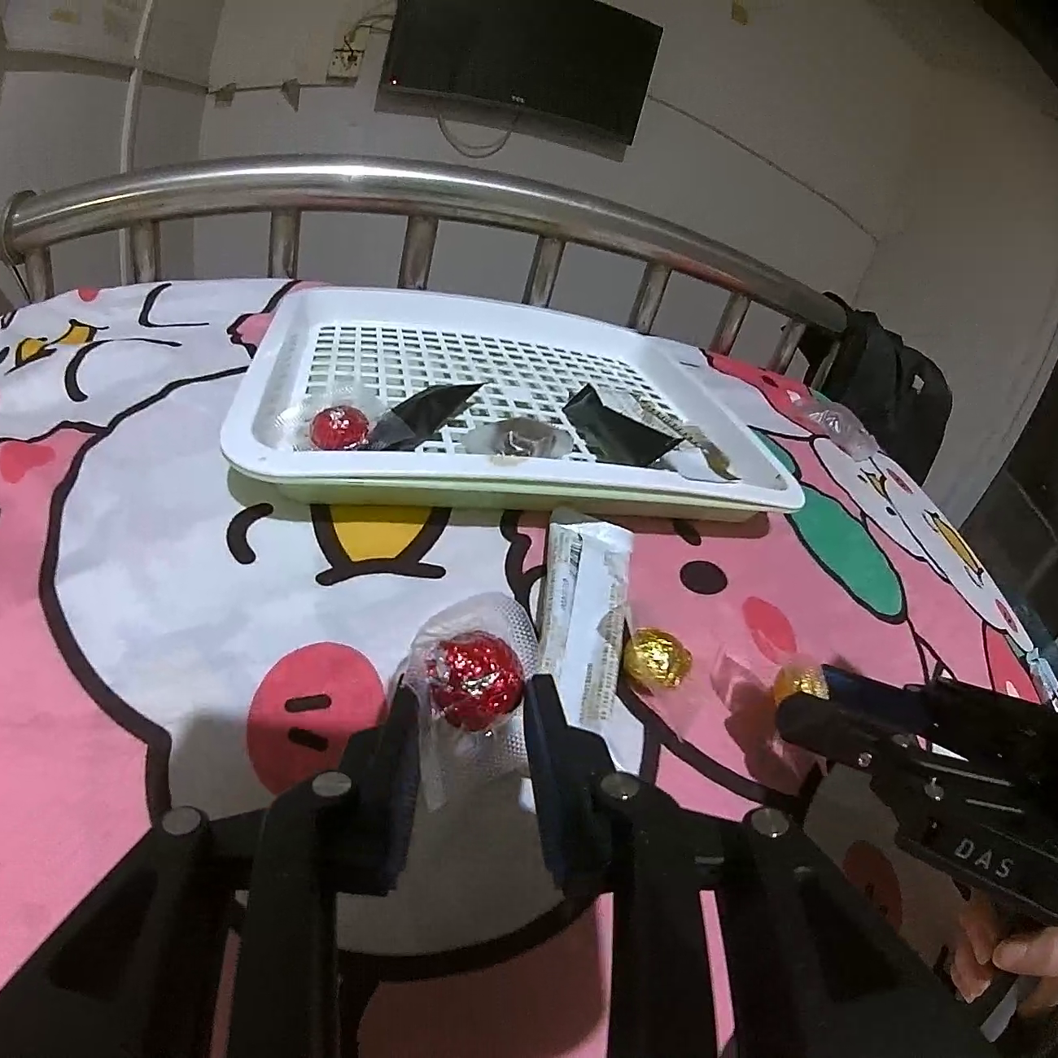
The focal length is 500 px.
> If a divider were set up midway between the red foil candy ball at <474, 670> and the steel headboard rail at <298, 185>, which compartment would the red foil candy ball at <474, 670> end up in, from the camera's view: left or right?
right
> In pixel coordinates with the origin at the top-left and y increasing downward, which has the smaller y value: the red foil candy ball at <474, 670> or the steel headboard rail at <298, 185>?
the steel headboard rail
> Which side edge of the image does the red foil candy ball at <474, 670> fail to be nearer to than the steel headboard rail at <298, 185>, left or right?
left
> If this image were a map with north pointing up, which of the red foil candy ball at <474, 670> or the steel headboard rail at <298, 185> would lie further north?
the steel headboard rail
